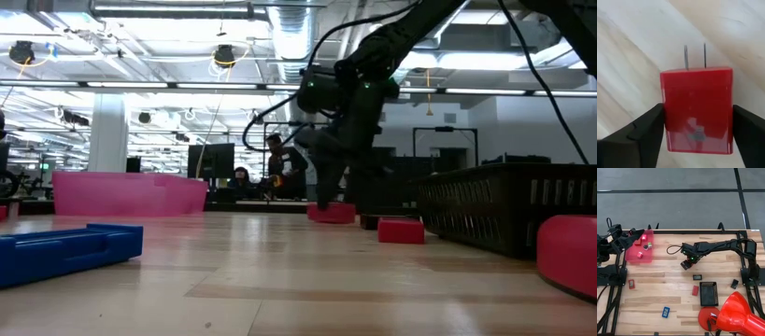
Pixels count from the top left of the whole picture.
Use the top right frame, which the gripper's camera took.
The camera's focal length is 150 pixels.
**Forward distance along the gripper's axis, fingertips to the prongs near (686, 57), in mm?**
around 22 mm

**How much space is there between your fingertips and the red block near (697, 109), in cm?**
around 1.6 cm

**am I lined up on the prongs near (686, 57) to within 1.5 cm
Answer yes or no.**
no

